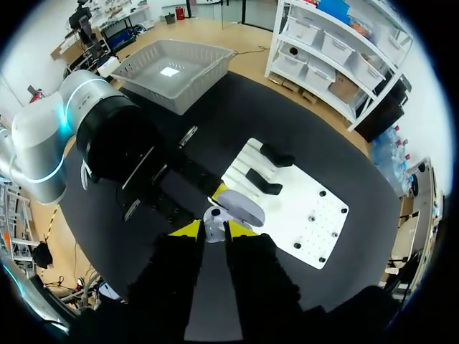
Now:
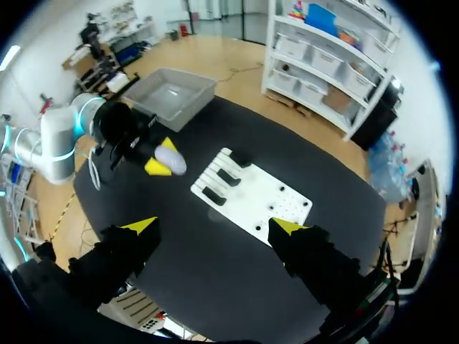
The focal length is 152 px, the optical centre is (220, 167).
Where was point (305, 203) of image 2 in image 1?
[344, 210]
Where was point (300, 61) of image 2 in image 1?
[310, 46]
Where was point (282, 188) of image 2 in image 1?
[322, 193]
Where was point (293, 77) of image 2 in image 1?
[300, 62]
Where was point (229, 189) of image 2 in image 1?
[261, 197]
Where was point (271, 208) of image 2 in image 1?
[312, 219]
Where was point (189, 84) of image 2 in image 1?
[195, 57]
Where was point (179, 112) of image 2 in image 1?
[186, 88]
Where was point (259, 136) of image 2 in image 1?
[291, 124]
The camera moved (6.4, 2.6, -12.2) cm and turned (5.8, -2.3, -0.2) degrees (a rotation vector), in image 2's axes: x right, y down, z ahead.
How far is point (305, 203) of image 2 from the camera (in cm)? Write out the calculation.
Match in image 1: (344, 210)
Lens distortion: too large to triangulate
Estimated depth ≈ 34.6 cm
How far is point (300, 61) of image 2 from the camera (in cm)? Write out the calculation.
Match in image 1: (310, 46)
Lens distortion: too large to triangulate
Estimated depth ≈ 101.8 cm
